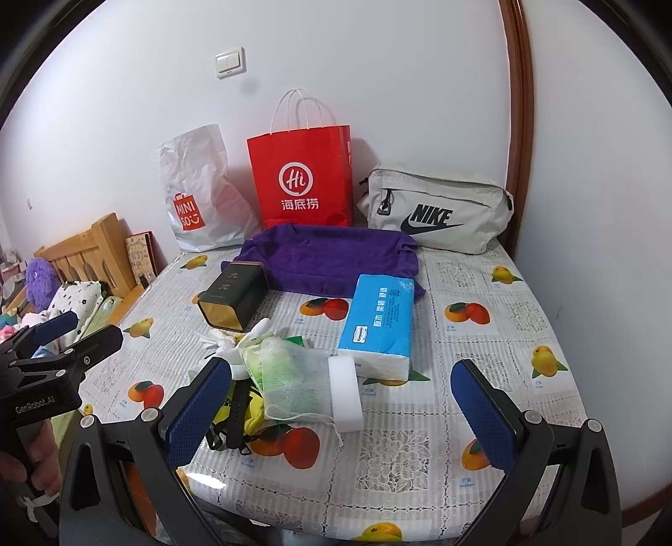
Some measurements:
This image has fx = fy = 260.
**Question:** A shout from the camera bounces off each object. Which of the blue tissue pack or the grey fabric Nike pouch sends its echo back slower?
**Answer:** the grey fabric Nike pouch

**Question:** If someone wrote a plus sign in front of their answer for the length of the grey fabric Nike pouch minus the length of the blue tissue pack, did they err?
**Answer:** no

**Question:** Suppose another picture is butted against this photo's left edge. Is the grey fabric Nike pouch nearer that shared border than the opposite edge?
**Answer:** no

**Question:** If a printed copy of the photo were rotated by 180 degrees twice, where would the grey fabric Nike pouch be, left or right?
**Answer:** right

